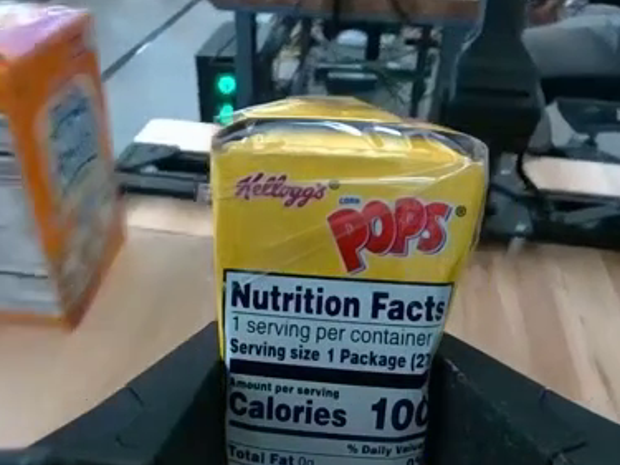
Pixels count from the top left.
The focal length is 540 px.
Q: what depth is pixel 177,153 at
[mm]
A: 628 millimeters
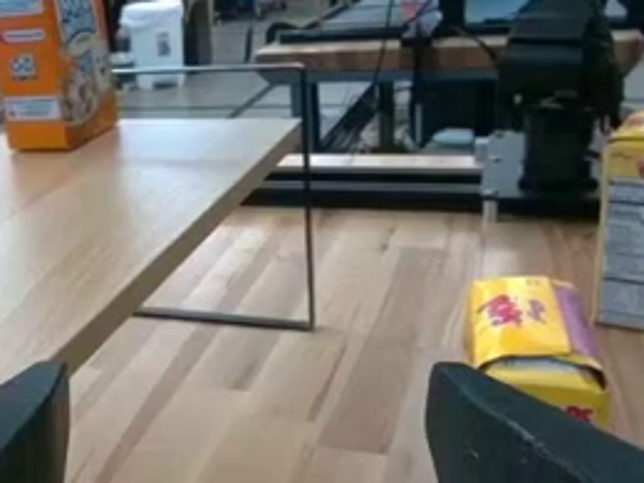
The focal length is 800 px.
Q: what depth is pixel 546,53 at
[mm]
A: 699 millimeters
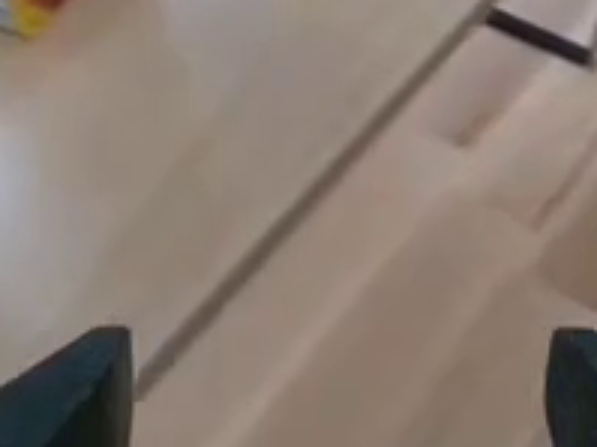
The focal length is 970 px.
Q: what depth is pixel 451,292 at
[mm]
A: 417 millimeters
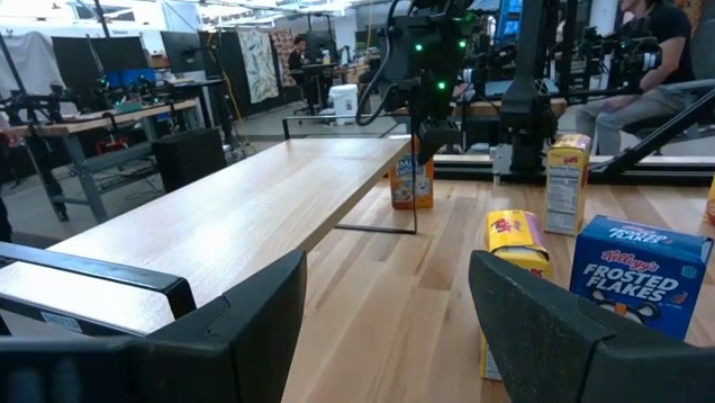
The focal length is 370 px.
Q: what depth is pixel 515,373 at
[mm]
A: 81 millimeters
